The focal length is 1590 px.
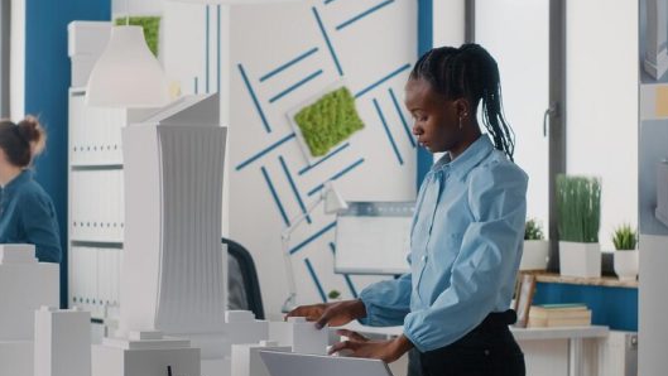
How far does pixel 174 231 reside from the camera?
3.05 meters

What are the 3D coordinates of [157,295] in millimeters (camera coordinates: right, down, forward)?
(-338, 206, 3037)

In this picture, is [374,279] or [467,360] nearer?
[467,360]

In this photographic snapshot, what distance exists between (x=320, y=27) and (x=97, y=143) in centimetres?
111

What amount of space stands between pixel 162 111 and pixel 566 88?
3.76 meters

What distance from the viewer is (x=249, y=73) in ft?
22.0

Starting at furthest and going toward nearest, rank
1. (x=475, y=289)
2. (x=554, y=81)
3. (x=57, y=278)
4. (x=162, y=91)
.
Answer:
(x=554, y=81) → (x=162, y=91) → (x=57, y=278) → (x=475, y=289)

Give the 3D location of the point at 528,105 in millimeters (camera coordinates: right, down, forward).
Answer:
(837, -356, 6853)

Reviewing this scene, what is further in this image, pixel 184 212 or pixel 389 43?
pixel 389 43

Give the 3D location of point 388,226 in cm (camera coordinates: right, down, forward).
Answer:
(22, 16, 643)

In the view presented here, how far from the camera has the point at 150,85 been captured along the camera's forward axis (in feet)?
18.2

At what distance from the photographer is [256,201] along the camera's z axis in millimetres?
6717

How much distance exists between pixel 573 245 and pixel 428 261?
10.4ft

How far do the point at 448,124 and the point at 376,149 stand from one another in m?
3.92

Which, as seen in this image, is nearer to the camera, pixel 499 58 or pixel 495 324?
pixel 495 324

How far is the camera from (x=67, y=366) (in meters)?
3.03

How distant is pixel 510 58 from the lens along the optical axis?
6.91 metres

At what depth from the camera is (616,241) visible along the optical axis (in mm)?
6105

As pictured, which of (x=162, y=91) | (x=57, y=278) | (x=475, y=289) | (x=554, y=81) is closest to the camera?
(x=475, y=289)

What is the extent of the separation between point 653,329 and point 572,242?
8.53ft

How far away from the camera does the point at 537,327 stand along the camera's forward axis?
5.93 metres

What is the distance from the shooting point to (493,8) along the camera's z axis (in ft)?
23.0

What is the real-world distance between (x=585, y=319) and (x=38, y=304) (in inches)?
120
